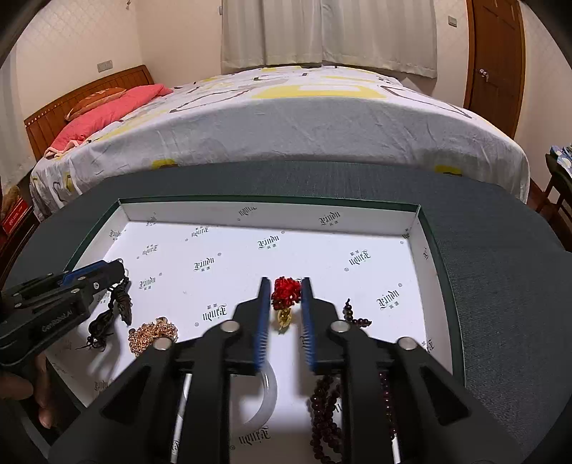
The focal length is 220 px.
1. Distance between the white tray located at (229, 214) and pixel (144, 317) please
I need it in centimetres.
12 centimetres
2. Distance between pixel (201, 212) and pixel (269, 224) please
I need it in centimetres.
7 centimetres
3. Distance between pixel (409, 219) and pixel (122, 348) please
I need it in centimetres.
26 centimetres
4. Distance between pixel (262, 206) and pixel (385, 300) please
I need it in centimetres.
12 centimetres
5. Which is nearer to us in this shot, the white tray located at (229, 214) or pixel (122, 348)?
pixel (122, 348)
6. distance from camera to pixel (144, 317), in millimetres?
142 millimetres
